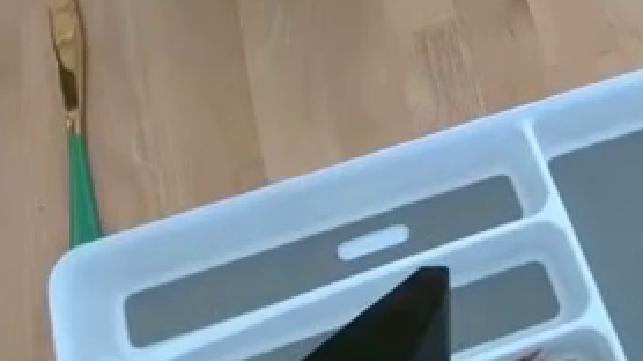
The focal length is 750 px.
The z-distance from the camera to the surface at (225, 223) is 42cm.
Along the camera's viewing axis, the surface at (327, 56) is 50cm out.
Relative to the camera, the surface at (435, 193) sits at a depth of 43cm.
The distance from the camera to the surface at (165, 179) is 48cm.
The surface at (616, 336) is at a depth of 39cm.
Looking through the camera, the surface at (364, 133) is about 47cm away.
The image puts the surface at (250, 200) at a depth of 41cm.
